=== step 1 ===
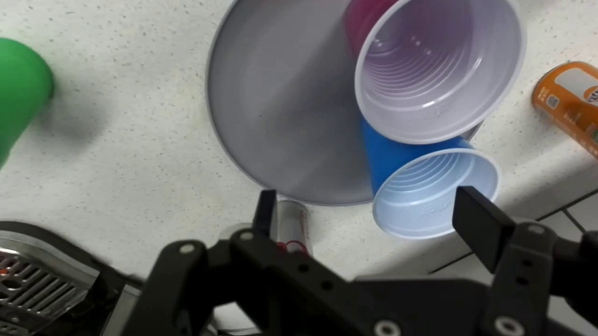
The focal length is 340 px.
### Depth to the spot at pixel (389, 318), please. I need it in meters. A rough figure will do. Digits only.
0.07

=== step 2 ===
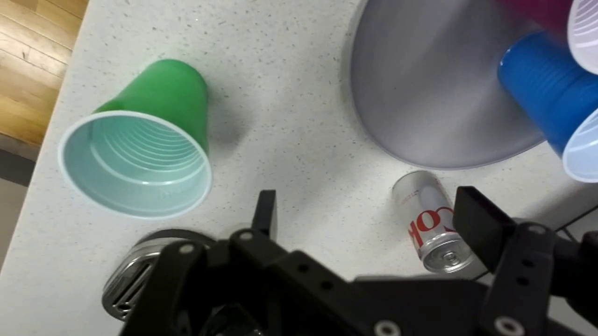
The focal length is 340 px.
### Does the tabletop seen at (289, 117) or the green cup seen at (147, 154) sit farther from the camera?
tabletop

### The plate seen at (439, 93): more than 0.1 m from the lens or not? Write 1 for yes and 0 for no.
1

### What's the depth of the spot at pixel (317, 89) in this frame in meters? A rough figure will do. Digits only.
0.33

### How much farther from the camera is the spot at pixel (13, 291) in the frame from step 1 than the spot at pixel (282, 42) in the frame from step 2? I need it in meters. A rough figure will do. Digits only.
0.11

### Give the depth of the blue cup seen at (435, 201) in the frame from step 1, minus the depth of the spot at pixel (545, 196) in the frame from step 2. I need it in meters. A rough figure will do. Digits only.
-0.16

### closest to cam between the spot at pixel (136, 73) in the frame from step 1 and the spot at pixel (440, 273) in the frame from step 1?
spot at pixel (136, 73) in the frame from step 1

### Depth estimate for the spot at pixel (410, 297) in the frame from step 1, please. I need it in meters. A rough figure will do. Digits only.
0.09

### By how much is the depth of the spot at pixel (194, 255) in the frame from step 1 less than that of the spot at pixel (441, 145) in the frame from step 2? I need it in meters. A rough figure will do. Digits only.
0.27

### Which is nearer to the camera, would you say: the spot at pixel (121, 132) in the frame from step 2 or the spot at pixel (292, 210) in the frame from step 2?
spot at pixel (121, 132) in the frame from step 2

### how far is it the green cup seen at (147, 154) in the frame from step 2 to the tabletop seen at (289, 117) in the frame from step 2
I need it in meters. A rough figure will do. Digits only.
0.14

